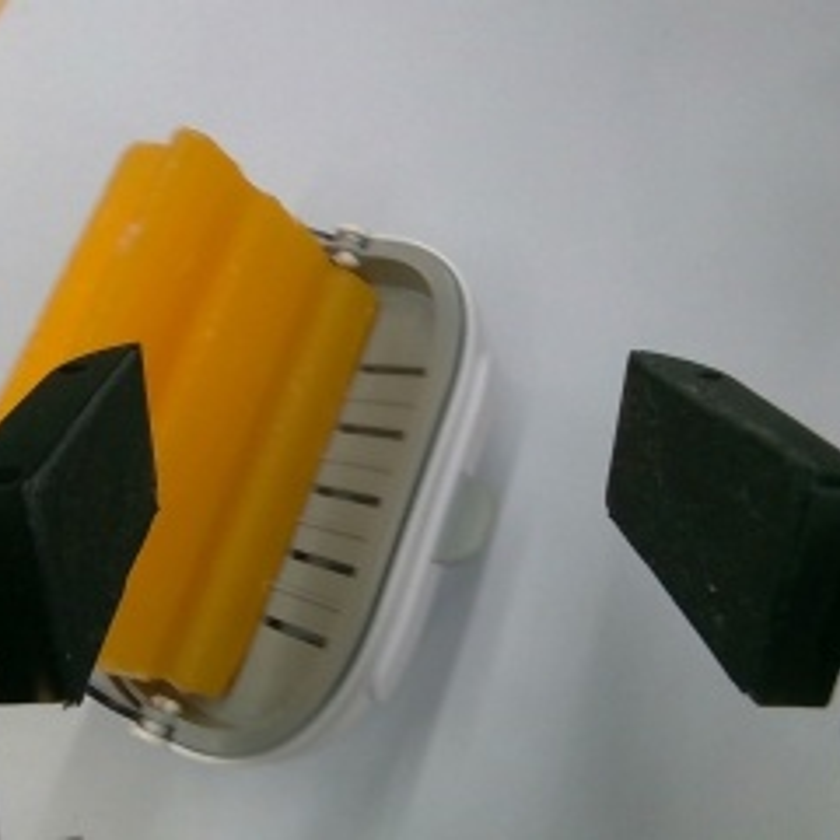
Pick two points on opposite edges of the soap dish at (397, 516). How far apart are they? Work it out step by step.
True size ≈ 12.1 cm
Edge pixels: (213, 759), (457, 279)
Apparent size = √((457 - 213)² + (759 - 279)²) = 538 px
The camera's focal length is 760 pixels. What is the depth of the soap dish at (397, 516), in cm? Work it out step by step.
Distance = focal length × true size / apparent size = 760 × 12.1 / 538 = 17.1 cm
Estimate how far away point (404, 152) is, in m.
0.254
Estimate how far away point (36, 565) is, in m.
0.075
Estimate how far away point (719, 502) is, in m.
0.087
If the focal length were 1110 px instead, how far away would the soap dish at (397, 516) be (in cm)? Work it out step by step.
Distance = focal length × true size / apparent size = 1110 × 12.1 / 538 = 25.0 cm
